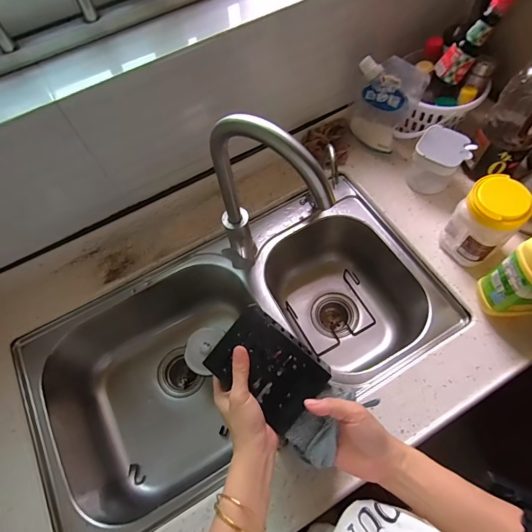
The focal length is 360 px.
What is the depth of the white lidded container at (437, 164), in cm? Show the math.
Endpoints: (455, 131), (417, 193)
Real span ~ 14.1 cm
Apparent span = sqrt((455 - 417)**2 + (193 - 131)**2) = 73 px
Depth = focal length * real span / apparent span = 360 * 14.1 / 73 = 69.5 cm
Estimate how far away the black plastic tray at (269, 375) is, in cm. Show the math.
Endpoints: (231, 326), (316, 397)
Real span ~ 13.2 cm
Apparent span = sqrt((316 - 231)**2 + (397 - 326)**2) = 111 px
Depth = focal length * real span / apparent span = 360 * 13.2 / 111 = 42.8 cm
